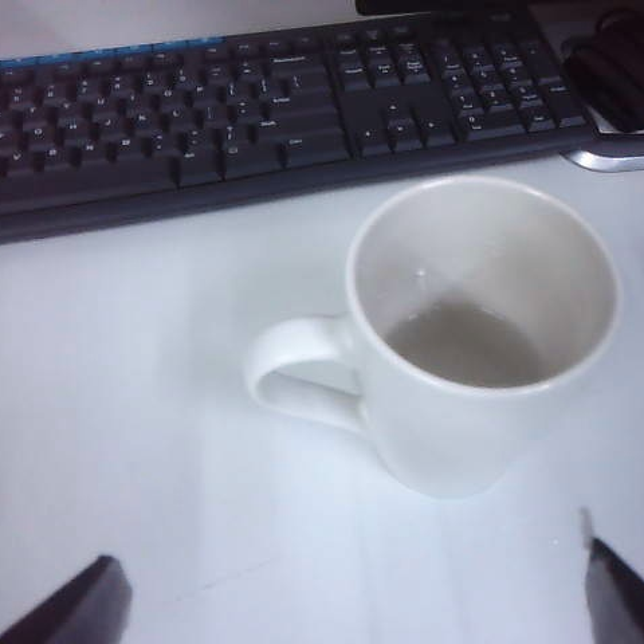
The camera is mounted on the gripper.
The keyboard near (239, 109): which way does the white cup near (482, 337) have to move to get there, right or left?
Answer:
Left.
Which is it in the photo: is the keyboard near (239, 109) up or down from the white cup near (482, 337)?
Answer:
Up.
